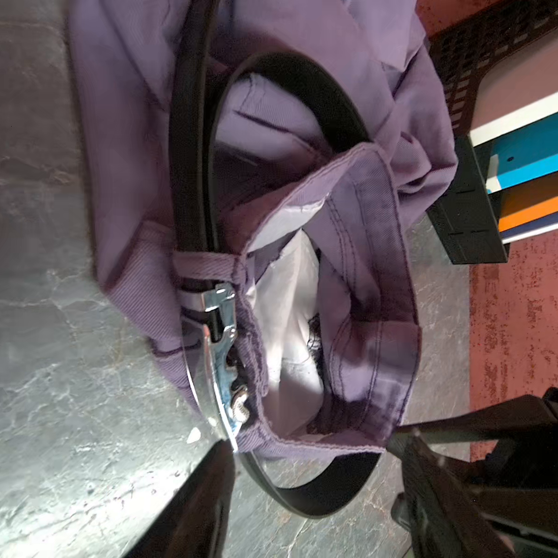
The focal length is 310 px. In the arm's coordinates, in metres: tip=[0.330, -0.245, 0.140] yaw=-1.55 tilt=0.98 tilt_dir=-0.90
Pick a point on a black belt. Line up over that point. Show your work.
Black belt: at (199, 89)
Where the gripper would land: (147, 380)
Gap right in the picture ≈ -0.003 m
Gap up in the picture ≈ 0.135 m
Picture right, in the arm's axes = (cos(yaw), sin(yaw)) = (cos(-1.55), sin(-1.55)) = (0.021, -1.000)
Picture up, in the arm's axes = (-sin(yaw), cos(yaw)) = (1.000, 0.021)
Move = gap right × picture right + gap up × picture up = -0.003 × (0.021, -1.000) + 0.135 × (1.000, 0.021) = (0.135, 0.006) m
New position = tip + move = (0.330, -0.245) + (0.135, 0.006) = (0.465, -0.239) m
Distance to move = √(0.135² + 0.006²) = 0.135 m
Lined up already (within 0.02 m)? 0.135 ≥ 0.02, so no
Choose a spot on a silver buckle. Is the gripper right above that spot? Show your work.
Silver buckle: at (211, 375)
Where the gripper would land: (147, 380)
Gap right in the picture ≈ 0.008 m
Gap up in the picture ≈ 0.010 m
Picture right, in the arm's axes = (cos(yaw), sin(yaw)) = (cos(-1.55), sin(-1.55)) = (0.021, -1.000)
Picture up, in the arm's axes = (-sin(yaw), cos(yaw)) = (1.000, 0.021)
Move = gap right × picture right + gap up × picture up = 0.008 × (0.021, -1.000) + 0.010 × (1.000, 0.021) = (0.010, -0.008) m
New position = tip + move = (0.330, -0.245) + (0.010, -0.008) = (0.340, -0.253) m
Distance to move = √(0.010² + (-0.008)²) = 0.013 m
Lined up (within 0.02 m)? 0.013 < 0.02, so yes
